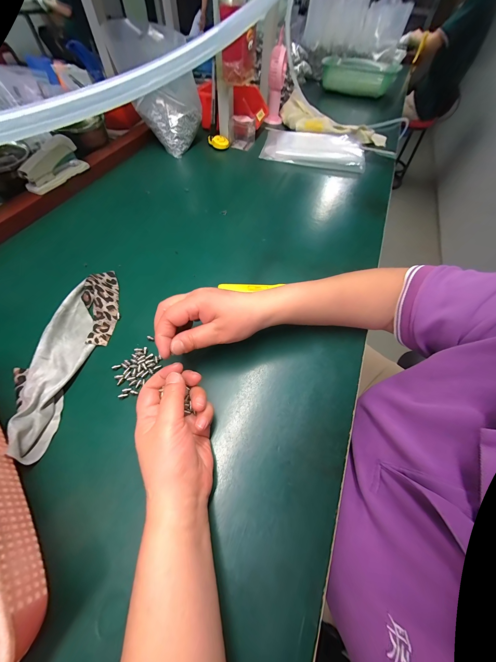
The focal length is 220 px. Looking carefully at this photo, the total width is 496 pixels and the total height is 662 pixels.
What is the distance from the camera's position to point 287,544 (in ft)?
0.650

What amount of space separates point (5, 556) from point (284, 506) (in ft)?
0.689

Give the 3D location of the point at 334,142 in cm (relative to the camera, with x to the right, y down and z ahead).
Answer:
(23.0, -50.5, 59.6)

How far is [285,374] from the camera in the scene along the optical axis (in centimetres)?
27.8

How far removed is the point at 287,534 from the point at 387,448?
126 mm

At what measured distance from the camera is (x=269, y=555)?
0.194m

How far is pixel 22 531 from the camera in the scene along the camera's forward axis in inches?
6.91

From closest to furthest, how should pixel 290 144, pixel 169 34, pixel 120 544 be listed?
pixel 120 544 < pixel 169 34 < pixel 290 144

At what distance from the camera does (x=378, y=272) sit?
0.933ft

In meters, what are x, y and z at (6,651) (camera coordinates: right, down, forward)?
(-0.127, 0.168, 0.117)

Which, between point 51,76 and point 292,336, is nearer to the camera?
point 292,336

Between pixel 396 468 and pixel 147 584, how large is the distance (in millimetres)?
213

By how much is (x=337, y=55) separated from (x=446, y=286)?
1484 mm

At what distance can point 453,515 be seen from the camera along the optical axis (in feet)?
0.480

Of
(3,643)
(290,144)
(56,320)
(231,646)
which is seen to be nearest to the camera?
(3,643)

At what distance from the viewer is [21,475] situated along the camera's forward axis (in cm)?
20.8

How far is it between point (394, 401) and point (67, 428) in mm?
364

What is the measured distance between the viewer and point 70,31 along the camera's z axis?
0.551m

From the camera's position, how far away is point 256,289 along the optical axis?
33.6 centimetres

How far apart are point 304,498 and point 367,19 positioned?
6.122 ft

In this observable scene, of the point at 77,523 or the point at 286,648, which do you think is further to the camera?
the point at 77,523

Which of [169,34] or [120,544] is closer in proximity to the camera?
[120,544]

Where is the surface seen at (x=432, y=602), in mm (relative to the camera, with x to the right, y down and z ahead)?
(110, 162, 133)
